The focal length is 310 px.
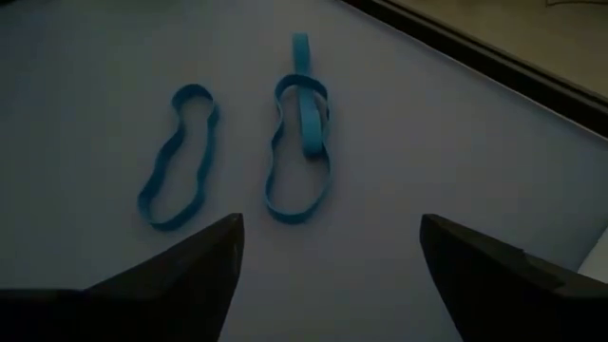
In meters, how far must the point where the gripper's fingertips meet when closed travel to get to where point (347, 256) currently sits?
0.119

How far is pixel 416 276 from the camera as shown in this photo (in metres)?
0.209

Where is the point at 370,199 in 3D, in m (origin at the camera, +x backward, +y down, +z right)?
(-0.243, 0.021, 0.050)

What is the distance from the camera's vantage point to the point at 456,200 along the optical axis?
0.782 ft

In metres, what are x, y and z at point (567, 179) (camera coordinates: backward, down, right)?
(-0.243, 0.005, 0.208)

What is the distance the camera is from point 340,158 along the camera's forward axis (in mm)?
267

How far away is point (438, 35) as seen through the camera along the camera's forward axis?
33.3 centimetres

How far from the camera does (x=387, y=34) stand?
1.176ft

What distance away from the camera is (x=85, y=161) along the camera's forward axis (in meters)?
0.281

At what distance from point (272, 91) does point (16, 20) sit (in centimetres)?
40.0

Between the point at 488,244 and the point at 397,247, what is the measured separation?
0.145 meters

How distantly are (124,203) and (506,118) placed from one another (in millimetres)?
342

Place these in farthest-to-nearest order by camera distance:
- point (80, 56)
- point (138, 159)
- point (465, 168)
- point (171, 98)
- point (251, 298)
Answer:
1. point (80, 56)
2. point (171, 98)
3. point (138, 159)
4. point (465, 168)
5. point (251, 298)

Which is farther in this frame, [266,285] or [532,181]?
[532,181]

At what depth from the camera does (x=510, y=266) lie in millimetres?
68

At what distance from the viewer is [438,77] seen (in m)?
0.314

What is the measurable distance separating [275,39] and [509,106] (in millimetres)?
260

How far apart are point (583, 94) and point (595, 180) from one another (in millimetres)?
81

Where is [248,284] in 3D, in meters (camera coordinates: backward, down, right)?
(-0.212, 0.077, -0.040)

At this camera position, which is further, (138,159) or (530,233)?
(138,159)

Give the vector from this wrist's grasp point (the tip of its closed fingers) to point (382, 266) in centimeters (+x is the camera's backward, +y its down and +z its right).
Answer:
(-10.5, 4.7, 4.2)

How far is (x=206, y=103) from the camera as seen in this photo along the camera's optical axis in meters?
0.312

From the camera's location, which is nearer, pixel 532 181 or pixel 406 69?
pixel 532 181

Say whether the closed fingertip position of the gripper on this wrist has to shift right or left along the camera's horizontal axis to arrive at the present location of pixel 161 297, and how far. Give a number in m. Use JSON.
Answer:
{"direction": "left", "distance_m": 0.037}

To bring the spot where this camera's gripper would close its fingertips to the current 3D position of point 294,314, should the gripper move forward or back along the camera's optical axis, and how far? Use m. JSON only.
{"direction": "forward", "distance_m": 0.091}

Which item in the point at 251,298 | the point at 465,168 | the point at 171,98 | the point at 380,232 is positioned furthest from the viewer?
the point at 171,98

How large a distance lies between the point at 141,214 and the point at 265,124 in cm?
13.0
